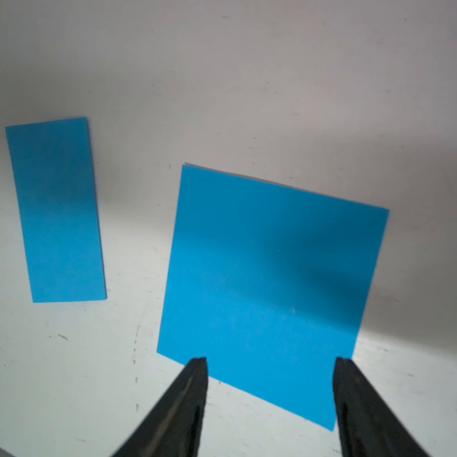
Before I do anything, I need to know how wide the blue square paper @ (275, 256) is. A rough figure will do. Approx. 12 centimetres.
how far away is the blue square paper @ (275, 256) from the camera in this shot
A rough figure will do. Approx. 15 centimetres.
